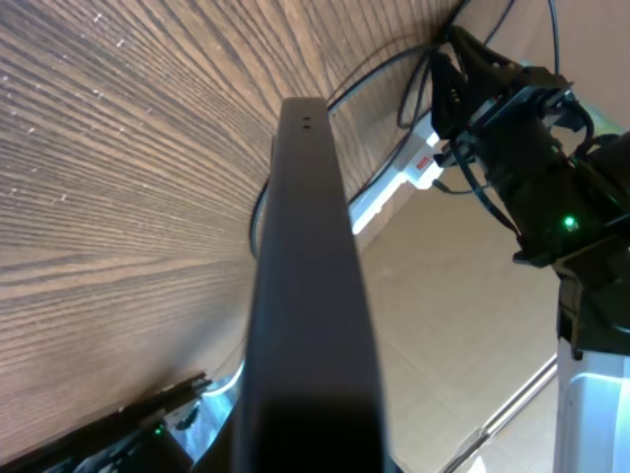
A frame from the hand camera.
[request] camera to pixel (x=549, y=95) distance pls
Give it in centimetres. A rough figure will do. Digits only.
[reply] 33
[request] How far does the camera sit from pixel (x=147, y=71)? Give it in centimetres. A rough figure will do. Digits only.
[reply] 17
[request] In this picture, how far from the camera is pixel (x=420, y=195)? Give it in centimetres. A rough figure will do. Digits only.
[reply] 95
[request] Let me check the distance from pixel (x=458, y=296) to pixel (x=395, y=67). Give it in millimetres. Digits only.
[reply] 661
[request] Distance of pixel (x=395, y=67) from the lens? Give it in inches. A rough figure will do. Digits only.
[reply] 14
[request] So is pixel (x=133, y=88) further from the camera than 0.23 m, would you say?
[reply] No
